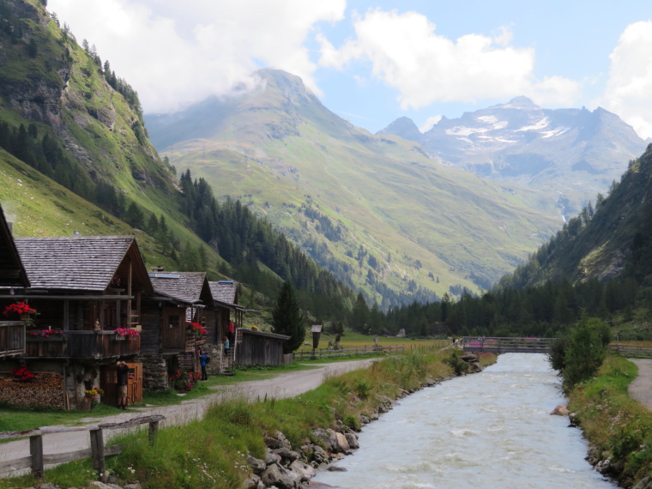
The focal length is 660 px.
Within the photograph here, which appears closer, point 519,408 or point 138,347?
point 138,347

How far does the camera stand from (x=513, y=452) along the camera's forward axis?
31188 millimetres

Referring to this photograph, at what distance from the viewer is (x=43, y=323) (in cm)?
3278

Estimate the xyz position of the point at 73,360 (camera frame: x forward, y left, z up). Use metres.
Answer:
(32.25, 12.28, -5.65)

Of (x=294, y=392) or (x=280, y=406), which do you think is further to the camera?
(x=294, y=392)

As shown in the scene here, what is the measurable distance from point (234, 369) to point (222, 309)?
5700 mm

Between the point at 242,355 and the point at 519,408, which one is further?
the point at 242,355

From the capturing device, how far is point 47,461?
16.1 meters

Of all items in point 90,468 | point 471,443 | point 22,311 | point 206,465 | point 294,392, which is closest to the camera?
point 90,468

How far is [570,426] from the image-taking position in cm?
3859

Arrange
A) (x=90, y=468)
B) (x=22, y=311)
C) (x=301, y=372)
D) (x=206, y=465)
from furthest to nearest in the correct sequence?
(x=301, y=372) > (x=22, y=311) > (x=206, y=465) > (x=90, y=468)

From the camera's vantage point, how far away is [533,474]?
1065 inches

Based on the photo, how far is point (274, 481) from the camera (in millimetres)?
23562

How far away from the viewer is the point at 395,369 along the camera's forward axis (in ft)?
199

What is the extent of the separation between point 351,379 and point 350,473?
1978cm

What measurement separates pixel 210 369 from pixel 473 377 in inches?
1211

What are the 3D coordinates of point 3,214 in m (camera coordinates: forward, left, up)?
(23.06, 11.23, 1.06)

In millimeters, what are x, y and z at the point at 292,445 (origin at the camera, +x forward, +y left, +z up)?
(28438, 1416, -8623)

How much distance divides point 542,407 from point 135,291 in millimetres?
29231

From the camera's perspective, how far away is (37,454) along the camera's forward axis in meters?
15.8

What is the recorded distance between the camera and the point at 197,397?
39594 millimetres

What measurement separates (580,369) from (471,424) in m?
15.5

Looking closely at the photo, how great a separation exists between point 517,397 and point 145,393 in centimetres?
2938
